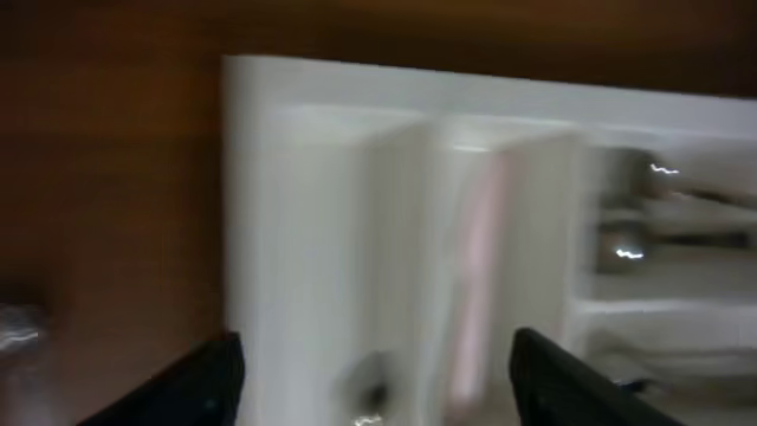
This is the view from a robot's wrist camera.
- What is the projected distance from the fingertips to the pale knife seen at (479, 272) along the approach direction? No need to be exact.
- roughly 13 centimeters
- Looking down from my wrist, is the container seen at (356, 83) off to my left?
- yes
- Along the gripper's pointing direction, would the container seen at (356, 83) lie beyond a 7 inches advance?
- no
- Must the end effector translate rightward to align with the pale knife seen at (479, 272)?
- yes
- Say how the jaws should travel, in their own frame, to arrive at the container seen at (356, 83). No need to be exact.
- left 1 centimeter; up 5 centimeters; forward 12 centimeters
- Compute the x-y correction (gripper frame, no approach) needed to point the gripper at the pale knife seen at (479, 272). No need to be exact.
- right 6 centimeters; down 7 centimeters
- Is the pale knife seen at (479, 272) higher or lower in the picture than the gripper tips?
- higher
